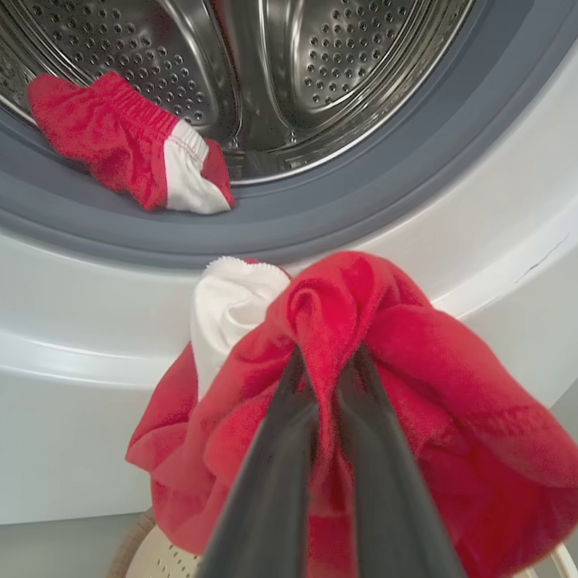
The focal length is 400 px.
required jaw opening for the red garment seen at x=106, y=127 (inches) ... 2.0
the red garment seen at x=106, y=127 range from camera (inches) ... 8.0
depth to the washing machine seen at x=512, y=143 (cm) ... 19.9
